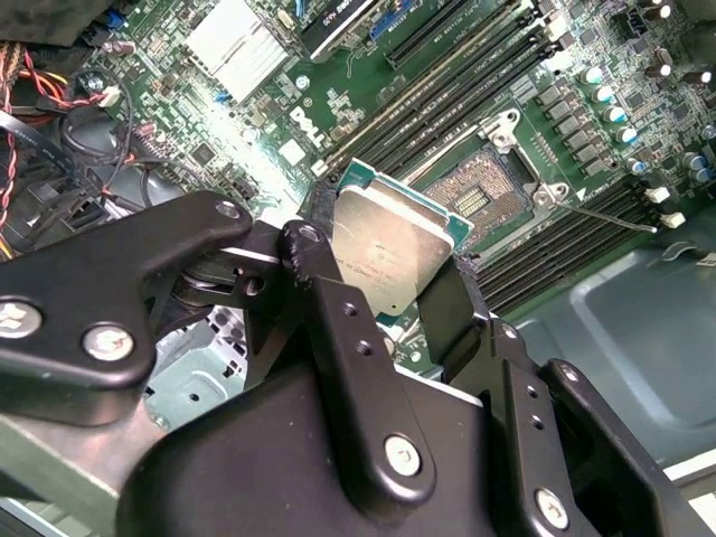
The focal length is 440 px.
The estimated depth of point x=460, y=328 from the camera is 13 centimetres.
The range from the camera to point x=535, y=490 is 7 centimetres.
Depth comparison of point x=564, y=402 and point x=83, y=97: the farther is point x=83, y=97.
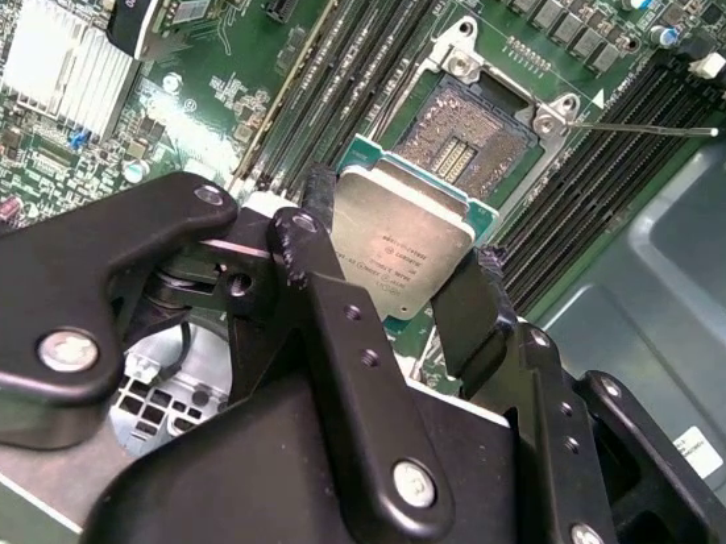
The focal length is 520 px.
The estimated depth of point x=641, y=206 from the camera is 25 centimetres.
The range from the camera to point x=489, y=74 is 22 centimetres.
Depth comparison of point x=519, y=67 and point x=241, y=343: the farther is point x=519, y=67.
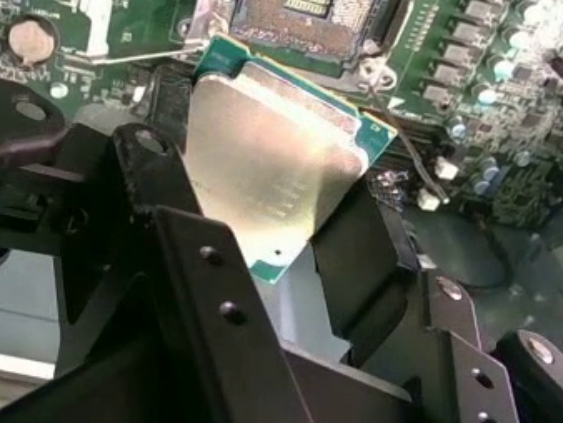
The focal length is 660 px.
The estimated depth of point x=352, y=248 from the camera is 14 centimetres.
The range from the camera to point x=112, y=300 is 10 centimetres.
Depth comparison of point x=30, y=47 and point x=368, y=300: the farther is point x=30, y=47.
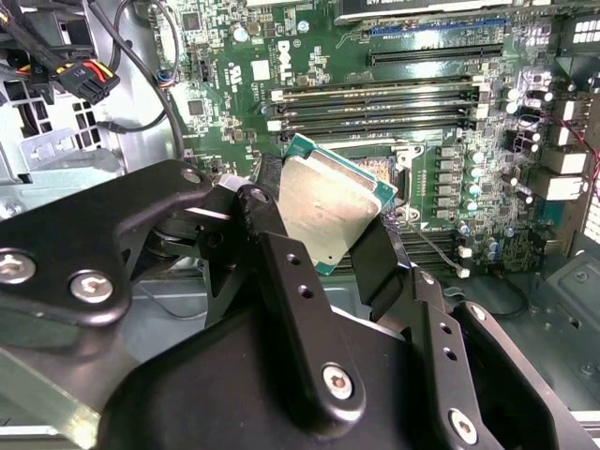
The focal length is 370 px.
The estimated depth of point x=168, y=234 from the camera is 11 centimetres.
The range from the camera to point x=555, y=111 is 27 centimetres.
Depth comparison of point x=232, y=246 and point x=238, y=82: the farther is point x=238, y=82.
